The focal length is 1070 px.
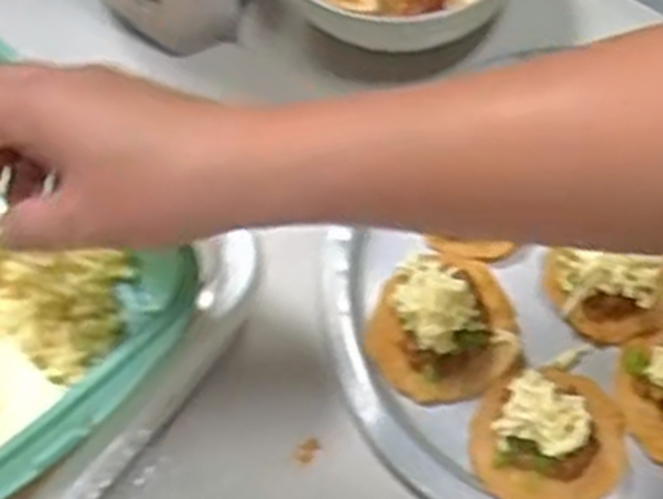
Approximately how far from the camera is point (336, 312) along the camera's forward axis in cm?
61.2

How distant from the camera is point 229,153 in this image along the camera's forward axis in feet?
1.21

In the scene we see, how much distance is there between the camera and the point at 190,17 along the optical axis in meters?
0.68

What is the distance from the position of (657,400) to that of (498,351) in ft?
0.29

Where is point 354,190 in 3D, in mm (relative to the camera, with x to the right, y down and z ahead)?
(8, -20, 368)

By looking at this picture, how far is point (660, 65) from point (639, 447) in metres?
0.26

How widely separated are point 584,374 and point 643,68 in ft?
0.84

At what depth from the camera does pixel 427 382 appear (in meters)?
0.57

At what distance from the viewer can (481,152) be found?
14.19 inches

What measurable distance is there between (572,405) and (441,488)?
82 millimetres

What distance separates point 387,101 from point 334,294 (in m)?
0.26

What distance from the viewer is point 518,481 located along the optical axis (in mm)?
535

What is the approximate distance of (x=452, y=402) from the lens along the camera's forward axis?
56.9cm

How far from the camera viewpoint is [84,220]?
1.255 ft

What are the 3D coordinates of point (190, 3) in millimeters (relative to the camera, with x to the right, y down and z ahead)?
(-83, -147, 666)

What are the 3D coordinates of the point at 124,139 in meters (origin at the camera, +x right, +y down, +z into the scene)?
(-0.069, -0.037, 0.375)

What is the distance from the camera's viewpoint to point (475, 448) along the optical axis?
55.6 centimetres

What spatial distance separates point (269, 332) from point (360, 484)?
10.0cm
